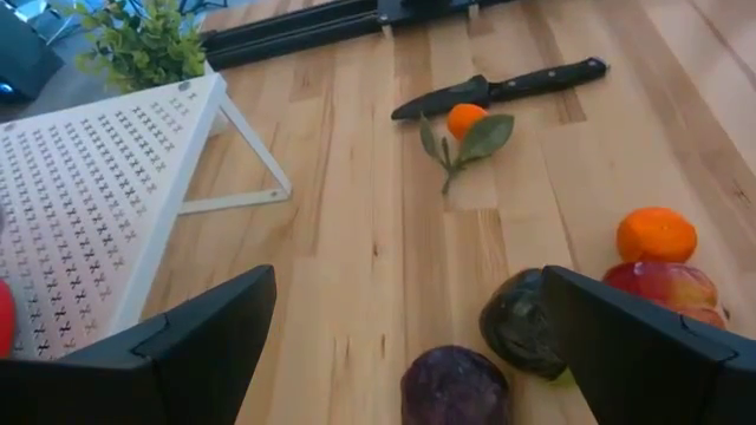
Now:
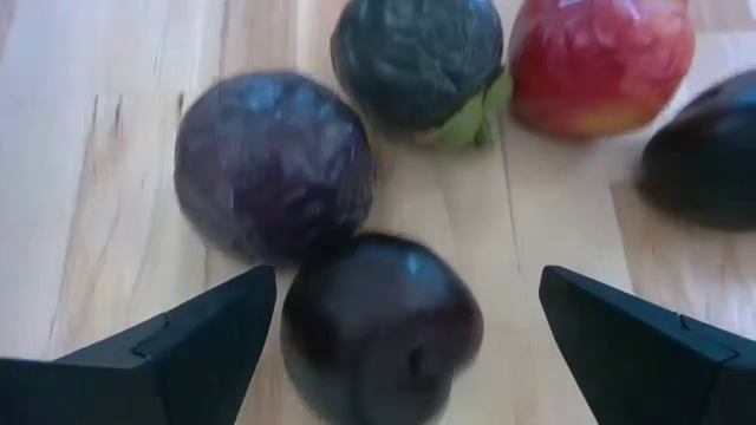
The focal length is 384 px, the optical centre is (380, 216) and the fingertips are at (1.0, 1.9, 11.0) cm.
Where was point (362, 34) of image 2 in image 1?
[500, 328]
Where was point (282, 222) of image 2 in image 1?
out of view
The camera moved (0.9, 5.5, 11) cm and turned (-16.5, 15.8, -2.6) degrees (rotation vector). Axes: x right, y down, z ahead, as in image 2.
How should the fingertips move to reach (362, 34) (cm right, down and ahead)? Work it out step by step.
Match in image 1: (500, 328)
Lens distortion: small
With the camera's turn undone = (500, 328) rotated by (16.5, -15.8, 2.6) degrees = (385, 214)
Disparity in y = 214 − 34 = 180 px
Pixels from centre = 214 − 216 = -2 px
Depth = (focal length × move down − pixels from centre × move ahead) / disparity = (384 × 5.5 − (-2) × 11) / 180 = (2112 − (-22)) / 180 = 2134 / 180 = 11.9 cm
Right of the camera = (x − centre x) × depth / focal length = (362 − 380) × 11.9 / 384 = -0.6 cm
Down from the camera = (y − centre y) × depth / focal length = (34 − 216) × 11.9 / 384 = -5.6 cm
Offset = (right, down, depth) − fingertips = (-0.6, -5.6, 11.9) − (1.0, 1.9, 11.0) = (-1.6, -7.5, 0.9) cm
Between the fingers? no
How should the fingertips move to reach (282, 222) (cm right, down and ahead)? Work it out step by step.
Match in image 1: out of view, so can't triangulate
Estimated depth ≈ 10.4 cm
Right of the camera = (x − centre x) × depth / focal length = (282 − 380) × 10.4 / 384 = -2.7 cm
Down from the camera = (y − centre y) × depth / focal length = (222 − 216) × 10.4 / 384 = 0.2 cm
Offset = (right, down, depth) − fingertips = (-2.7, 0.2, 10.4) − (1.0, 1.9, 11.0) = (-3.7, -1.7, -0.6) cm
Between the fingers? no
